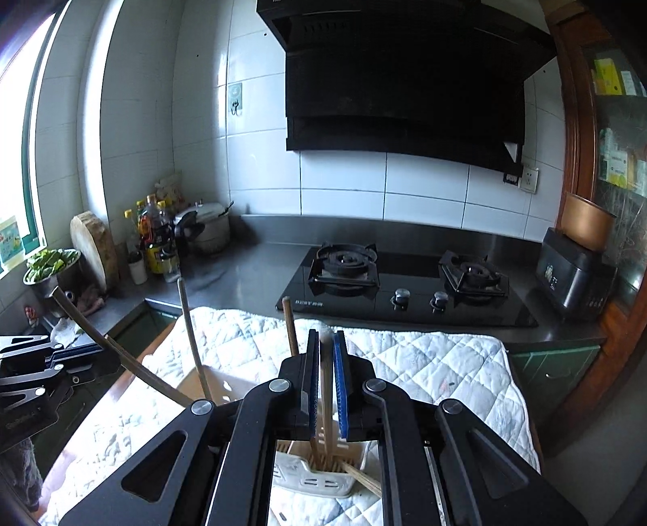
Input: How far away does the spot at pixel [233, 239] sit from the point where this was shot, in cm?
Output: 107.0 cm
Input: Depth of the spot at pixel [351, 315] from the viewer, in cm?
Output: 60.0 cm
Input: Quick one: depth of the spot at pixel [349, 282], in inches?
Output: 28.3 in
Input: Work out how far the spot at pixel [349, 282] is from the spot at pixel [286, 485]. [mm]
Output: 566 mm
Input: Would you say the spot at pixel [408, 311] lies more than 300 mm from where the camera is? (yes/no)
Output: yes
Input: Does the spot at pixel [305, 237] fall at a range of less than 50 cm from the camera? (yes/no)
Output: no
